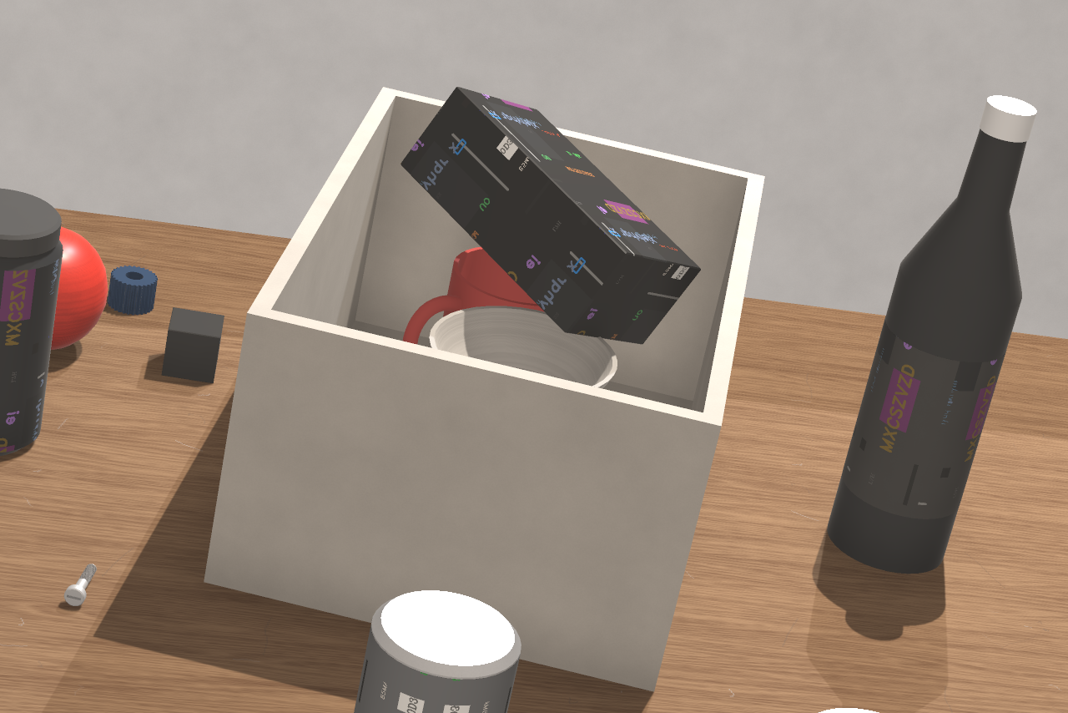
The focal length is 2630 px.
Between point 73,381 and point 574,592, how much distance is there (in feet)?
1.30

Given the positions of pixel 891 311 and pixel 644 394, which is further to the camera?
pixel 644 394

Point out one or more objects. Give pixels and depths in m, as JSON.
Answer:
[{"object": "cube", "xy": [193, 345], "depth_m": 1.680}, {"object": "gear", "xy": [132, 290], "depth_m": 1.750}]

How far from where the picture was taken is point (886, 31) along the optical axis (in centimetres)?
198.3

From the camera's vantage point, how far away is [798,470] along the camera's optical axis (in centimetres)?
174.2

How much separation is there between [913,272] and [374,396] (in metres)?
0.36

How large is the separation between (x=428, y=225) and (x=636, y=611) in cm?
41.8

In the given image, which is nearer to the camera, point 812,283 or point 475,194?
point 475,194

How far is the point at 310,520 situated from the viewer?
4.764 ft

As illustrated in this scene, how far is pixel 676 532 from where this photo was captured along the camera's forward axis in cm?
142.3

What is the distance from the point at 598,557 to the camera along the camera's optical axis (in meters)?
1.44

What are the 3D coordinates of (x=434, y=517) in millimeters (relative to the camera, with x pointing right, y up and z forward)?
(-55, -88, 1440)

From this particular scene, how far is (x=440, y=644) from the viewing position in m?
1.26

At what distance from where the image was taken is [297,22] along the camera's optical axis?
192.8 centimetres

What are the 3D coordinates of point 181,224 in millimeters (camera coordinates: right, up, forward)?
(-267, 100, 1990)

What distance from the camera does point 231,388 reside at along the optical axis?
66.59 inches

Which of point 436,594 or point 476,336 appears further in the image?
point 476,336

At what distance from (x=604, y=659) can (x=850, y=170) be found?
0.68 m
